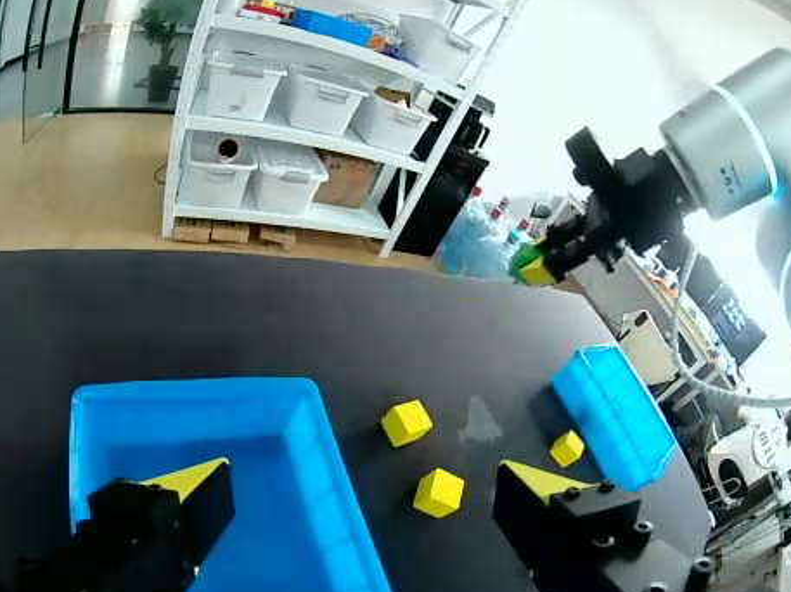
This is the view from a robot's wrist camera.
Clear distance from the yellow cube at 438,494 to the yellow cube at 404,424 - 3.6 cm
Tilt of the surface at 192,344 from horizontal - 0 degrees
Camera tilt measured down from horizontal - 35 degrees
